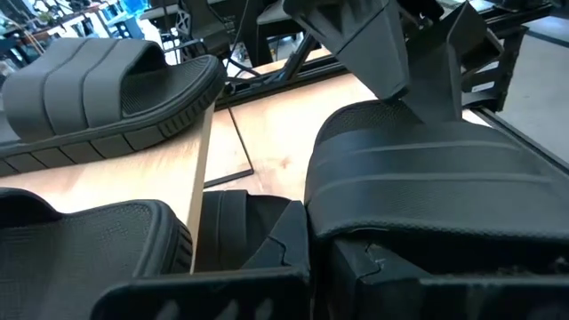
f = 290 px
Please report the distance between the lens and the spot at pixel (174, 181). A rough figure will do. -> approx. 17 cm
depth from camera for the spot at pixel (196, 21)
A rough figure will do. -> approx. 47 cm
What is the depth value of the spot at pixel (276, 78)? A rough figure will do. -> approx. 56 cm
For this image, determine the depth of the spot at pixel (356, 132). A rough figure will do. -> approx. 11 cm
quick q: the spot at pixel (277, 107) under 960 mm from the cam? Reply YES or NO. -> YES
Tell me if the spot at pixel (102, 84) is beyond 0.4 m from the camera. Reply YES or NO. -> NO
